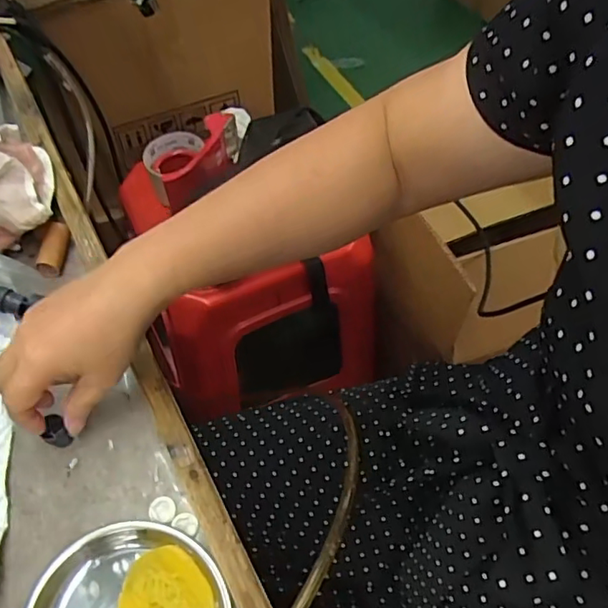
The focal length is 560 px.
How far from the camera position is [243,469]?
47.8 cm

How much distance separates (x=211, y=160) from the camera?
2.647 ft

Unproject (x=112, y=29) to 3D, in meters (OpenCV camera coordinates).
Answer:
(-0.259, -0.356, 0.785)

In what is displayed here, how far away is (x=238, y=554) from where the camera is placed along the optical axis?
341 mm

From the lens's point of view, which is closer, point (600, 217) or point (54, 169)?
point (600, 217)

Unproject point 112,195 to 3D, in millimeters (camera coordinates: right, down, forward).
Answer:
(-330, -176, 965)

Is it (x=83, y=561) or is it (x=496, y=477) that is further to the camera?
(x=83, y=561)

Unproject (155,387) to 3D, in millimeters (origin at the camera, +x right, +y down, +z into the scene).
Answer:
(-112, 64, 406)

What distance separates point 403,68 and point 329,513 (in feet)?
5.794

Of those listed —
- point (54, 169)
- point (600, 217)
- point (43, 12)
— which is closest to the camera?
point (600, 217)

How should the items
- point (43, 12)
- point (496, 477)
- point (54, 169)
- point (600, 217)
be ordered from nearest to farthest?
point (600, 217), point (496, 477), point (54, 169), point (43, 12)

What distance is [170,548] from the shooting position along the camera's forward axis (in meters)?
0.355

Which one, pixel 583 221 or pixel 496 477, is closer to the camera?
pixel 583 221

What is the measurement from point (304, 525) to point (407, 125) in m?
0.323

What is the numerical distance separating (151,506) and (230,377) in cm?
42.7

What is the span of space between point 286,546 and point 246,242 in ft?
0.909

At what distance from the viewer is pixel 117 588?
34.7 centimetres

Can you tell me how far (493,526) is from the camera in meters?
0.310

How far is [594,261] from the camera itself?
20.6 centimetres

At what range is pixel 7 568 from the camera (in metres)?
0.350

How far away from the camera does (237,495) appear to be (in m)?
0.471

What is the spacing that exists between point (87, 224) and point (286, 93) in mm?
620

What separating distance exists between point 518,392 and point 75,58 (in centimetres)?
76.5
